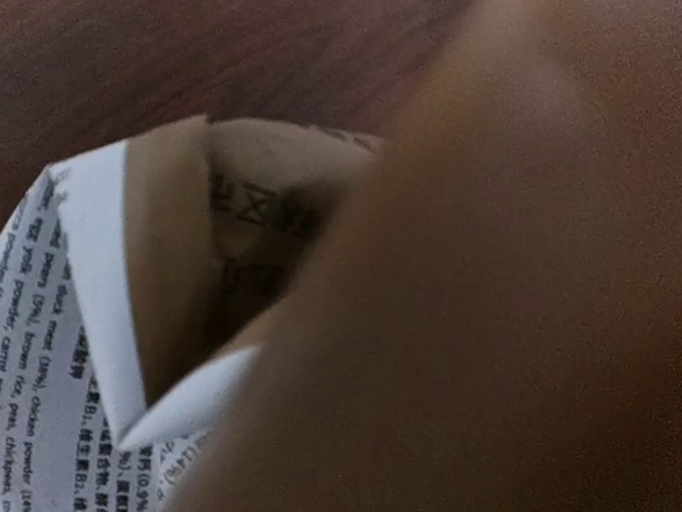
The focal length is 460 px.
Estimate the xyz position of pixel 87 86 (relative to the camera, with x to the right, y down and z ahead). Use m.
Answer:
(-0.138, -0.093, 0.212)

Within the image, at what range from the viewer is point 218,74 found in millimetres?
247

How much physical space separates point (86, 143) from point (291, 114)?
11.9cm

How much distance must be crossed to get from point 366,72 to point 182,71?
0.12 meters

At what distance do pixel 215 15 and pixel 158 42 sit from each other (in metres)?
0.04

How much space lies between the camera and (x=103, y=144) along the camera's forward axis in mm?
213

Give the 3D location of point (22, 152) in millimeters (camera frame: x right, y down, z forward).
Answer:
(-163, -54, 193)

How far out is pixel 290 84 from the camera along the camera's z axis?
266 mm

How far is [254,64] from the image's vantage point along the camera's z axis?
0.26 meters

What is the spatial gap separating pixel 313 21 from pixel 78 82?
0.15 m

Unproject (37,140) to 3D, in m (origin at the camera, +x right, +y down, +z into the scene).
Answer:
(-0.157, -0.061, 0.197)

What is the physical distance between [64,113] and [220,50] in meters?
0.10

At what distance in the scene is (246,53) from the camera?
256mm

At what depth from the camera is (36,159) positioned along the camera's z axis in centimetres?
19.6

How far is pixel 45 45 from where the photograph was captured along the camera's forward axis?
20.2 centimetres

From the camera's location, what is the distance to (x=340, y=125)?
10.94 inches

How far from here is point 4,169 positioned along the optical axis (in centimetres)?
18.7

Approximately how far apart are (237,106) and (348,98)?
75mm
